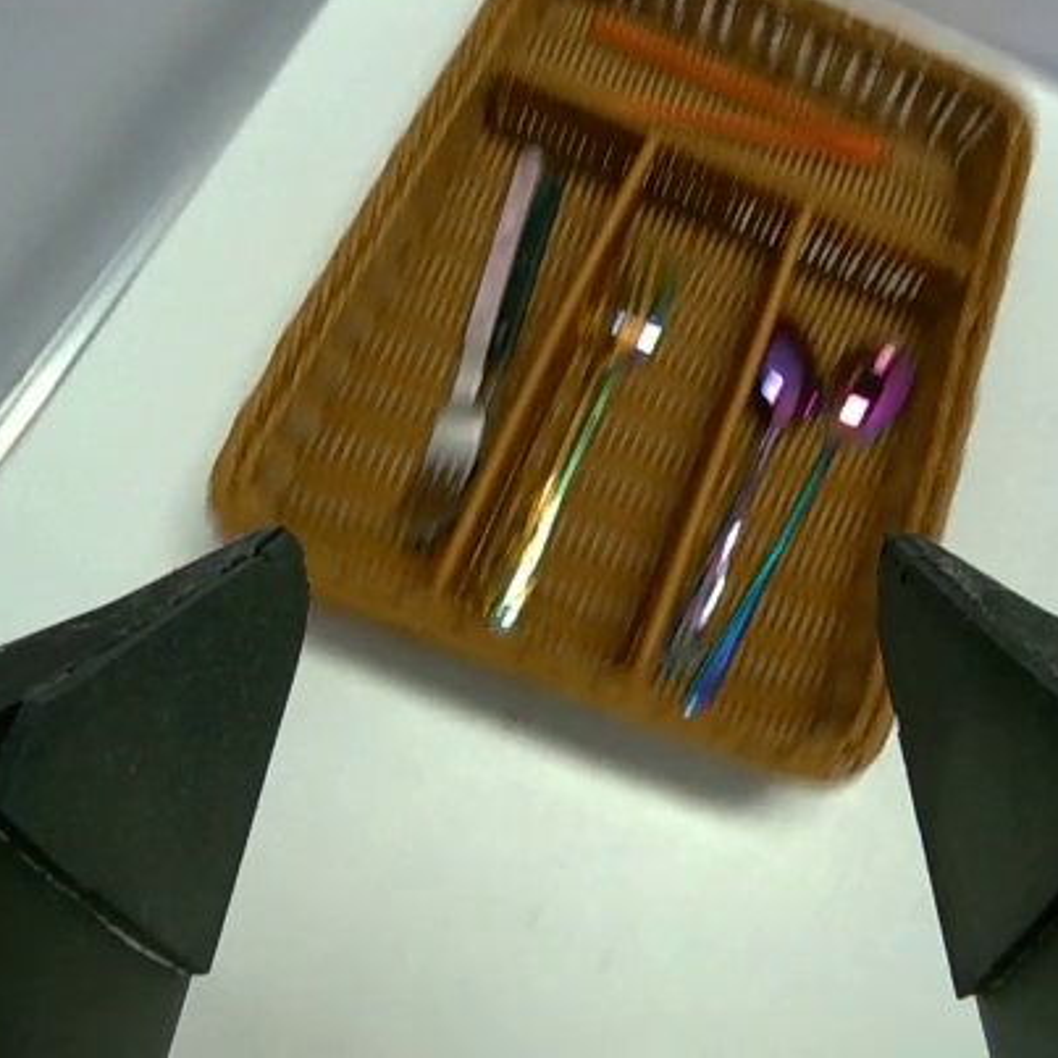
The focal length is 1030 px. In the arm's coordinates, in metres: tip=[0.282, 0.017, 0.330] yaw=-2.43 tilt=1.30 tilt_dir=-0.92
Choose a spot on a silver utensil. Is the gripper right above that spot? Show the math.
Silver utensil: pixel (481, 337)
Spot straight below the gripper: (456, 770)
Offset right in the image: about -0.002 m
Offset up in the image: about 0.196 m
Image right, in the arm's axes = (cos(yaw), sin(yaw)) = (cos(-2.43), sin(-2.43)) = (-0.757, -0.653)
Image up, in the arm's axes = (-sin(yaw), cos(yaw)) = (0.653, -0.757)
Move = offset right * image right + offset up * image up = -0.002 * (-0.757, -0.653) + 0.196 * (0.653, -0.757) = (0.130, -0.147) m
New position = tip + move = (0.282, 0.017) + (0.130, -0.147) = (0.412, -0.130) m
Length of the move = sqrt(0.130^2 + (-0.147)^2) = 0.196 m
Lined up (within 0.02 m)? 0.196 >= 0.02, so no
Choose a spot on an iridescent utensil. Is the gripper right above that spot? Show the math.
Iridescent utensil: pixel (571, 468)
Spot straight below the gripper: (456, 770)
Offset right in the image: about 0.043 m
Offset up in the image: about 0.134 m
Image right, in the arm's axes = (cos(yaw), sin(yaw)) = (cos(-2.43), sin(-2.43)) = (-0.757, -0.653)
Image up, in the arm's axes = (-sin(yaw), cos(yaw)) = (0.653, -0.757)
Move = offset right * image right + offset up * image up = 0.043 * (-0.757, -0.653) + 0.134 * (0.653, -0.757) = (0.055, -0.130) m
New position = tip + move = (0.282, 0.017) + (0.055, -0.130) = (0.337, -0.113) m
Length of the move = sqrt(0.055^2 + (-0.130)^2) = 0.141 m
Lined up (within 0.02 m)? 0.141 >= 0.02, so no
